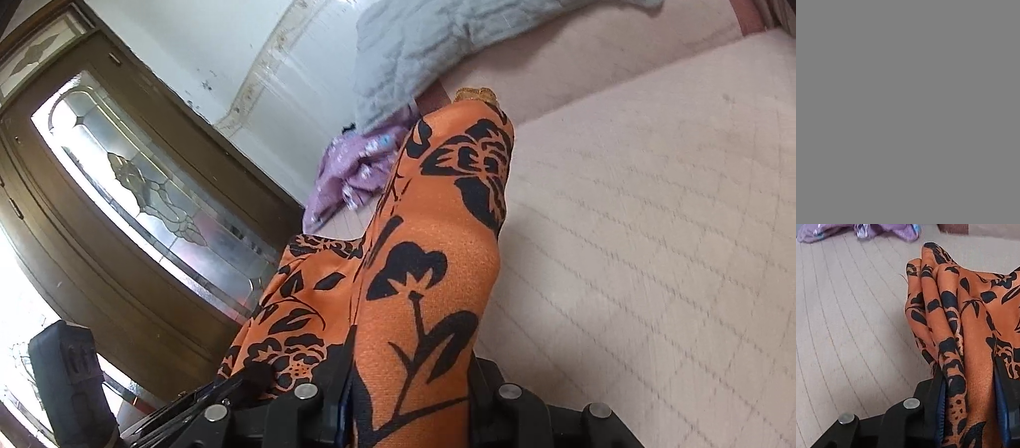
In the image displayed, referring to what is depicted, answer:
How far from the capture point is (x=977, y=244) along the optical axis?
485 millimetres

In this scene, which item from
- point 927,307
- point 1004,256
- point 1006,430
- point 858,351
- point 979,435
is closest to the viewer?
point 1006,430

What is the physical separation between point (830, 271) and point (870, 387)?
32.5cm

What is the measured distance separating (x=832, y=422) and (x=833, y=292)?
26.6 centimetres

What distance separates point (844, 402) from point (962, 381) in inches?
8.28

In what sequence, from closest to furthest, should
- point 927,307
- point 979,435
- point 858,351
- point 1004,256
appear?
point 979,435
point 927,307
point 858,351
point 1004,256

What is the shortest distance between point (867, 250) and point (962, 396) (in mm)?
493

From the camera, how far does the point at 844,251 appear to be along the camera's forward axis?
0.52 meters

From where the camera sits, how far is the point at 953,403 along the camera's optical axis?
10.0 cm

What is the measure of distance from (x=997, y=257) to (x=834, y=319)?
0.37 m

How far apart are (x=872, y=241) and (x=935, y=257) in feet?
1.35

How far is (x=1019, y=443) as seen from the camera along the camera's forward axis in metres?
0.06

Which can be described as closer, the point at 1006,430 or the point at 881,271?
the point at 1006,430

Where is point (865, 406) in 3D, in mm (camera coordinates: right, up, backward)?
(-57, -89, -260)

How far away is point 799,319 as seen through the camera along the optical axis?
15.21 inches

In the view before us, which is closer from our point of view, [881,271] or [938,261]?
[938,261]

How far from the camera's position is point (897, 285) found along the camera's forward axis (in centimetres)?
40.6

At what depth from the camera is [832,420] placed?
25.2 cm

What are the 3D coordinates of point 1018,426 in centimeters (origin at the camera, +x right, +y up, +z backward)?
(3.8, -3.6, -6.7)

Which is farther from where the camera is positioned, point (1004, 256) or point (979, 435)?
point (1004, 256)

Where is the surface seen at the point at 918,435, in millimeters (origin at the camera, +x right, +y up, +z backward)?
(2, -38, -75)

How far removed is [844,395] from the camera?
0.27 m

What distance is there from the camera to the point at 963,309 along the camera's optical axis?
0.432ft
